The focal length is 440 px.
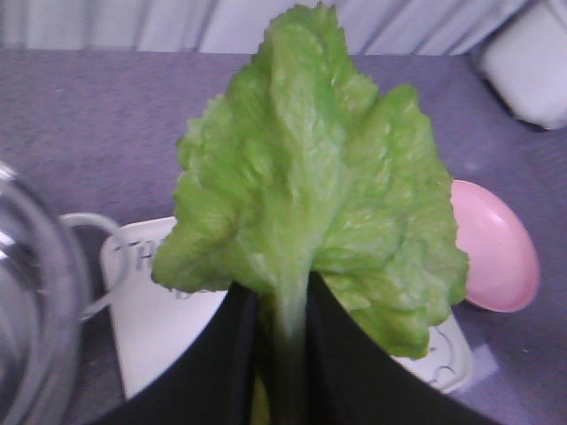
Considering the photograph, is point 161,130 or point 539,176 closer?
point 161,130

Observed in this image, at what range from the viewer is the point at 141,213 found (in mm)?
465

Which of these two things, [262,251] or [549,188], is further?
[549,188]

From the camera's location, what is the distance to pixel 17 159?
0.445 meters

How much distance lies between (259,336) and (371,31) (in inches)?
28.49

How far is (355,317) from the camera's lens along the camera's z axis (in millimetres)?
134

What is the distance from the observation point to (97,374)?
37.3 centimetres

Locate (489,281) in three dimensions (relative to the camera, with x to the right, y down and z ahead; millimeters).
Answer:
(298, 121, 609)

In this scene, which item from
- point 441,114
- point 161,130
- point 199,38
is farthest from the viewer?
point 441,114

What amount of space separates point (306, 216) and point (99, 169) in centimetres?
41.3

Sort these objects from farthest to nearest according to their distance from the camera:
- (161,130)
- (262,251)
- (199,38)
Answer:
(199,38), (161,130), (262,251)

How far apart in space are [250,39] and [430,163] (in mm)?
563

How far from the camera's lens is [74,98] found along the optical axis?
509 millimetres

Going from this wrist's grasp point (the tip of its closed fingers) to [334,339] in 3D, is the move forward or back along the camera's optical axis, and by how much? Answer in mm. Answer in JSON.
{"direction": "back", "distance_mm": 37}

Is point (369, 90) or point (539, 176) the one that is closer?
point (369, 90)

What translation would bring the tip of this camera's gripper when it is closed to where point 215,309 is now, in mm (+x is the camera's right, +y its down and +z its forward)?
(-58, 86, 318)

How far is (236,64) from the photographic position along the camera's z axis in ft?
2.109

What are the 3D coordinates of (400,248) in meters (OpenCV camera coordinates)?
(0.038, 0.017, 0.132)

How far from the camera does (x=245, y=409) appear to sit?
0.261ft

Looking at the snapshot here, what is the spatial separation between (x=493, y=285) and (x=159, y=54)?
1.814 ft

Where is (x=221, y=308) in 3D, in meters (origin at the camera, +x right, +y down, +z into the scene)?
(-0.011, 0.025, 0.096)

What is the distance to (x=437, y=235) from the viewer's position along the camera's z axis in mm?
127

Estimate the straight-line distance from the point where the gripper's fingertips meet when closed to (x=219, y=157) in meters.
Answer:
0.045

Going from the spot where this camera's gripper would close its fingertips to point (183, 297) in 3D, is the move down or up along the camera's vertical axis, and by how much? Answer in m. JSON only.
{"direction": "down", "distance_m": 0.072}

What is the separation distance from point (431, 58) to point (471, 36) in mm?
82

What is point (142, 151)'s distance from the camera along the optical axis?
1.662 feet

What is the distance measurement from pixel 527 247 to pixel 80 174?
60.4 cm
